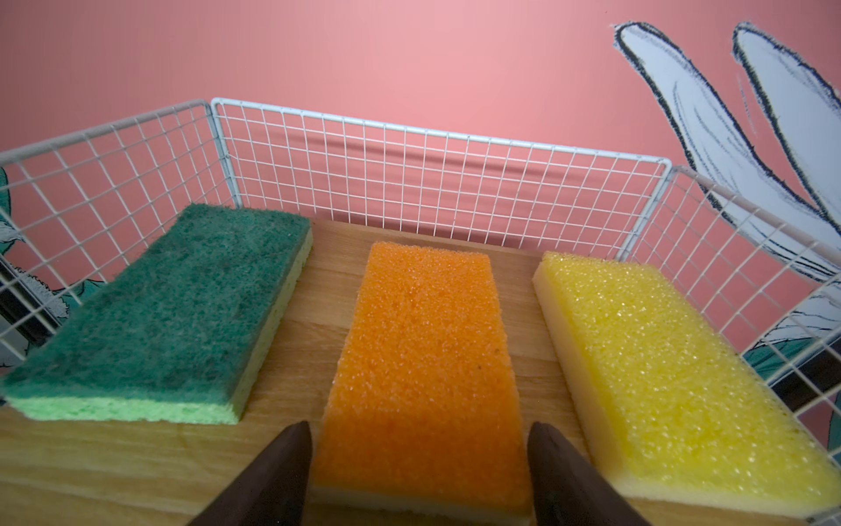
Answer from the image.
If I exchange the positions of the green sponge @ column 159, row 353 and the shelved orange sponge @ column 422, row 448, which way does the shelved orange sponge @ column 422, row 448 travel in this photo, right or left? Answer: Left.
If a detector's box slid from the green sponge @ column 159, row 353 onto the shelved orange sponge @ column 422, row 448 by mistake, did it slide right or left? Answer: Right.
